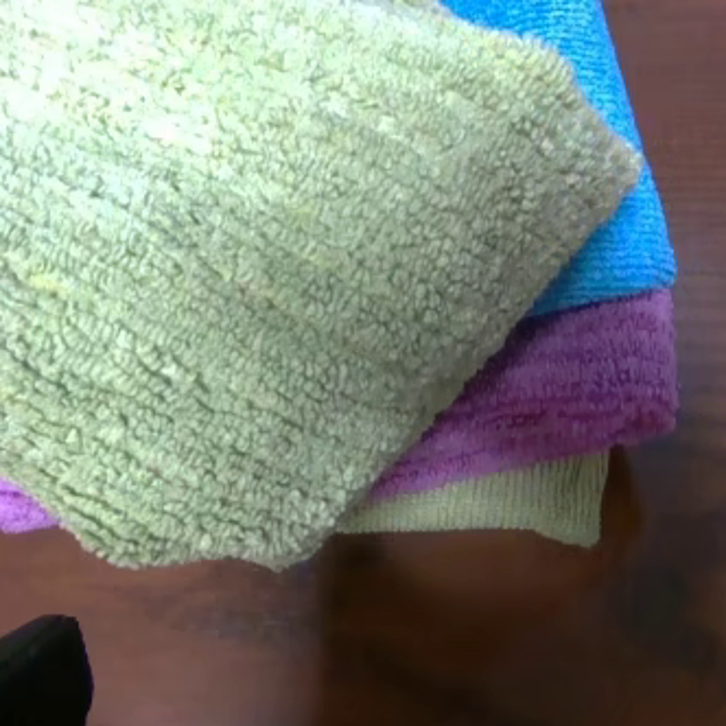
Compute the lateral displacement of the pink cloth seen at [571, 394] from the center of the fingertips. right by 1.5 in
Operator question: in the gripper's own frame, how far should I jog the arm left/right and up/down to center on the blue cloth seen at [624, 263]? right by 1.8 in and up by 1.3 in
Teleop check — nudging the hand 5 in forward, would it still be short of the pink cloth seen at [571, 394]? no
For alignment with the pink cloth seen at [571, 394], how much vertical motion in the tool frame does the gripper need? up by 0.2 in
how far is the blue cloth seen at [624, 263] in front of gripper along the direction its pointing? 2.8 in
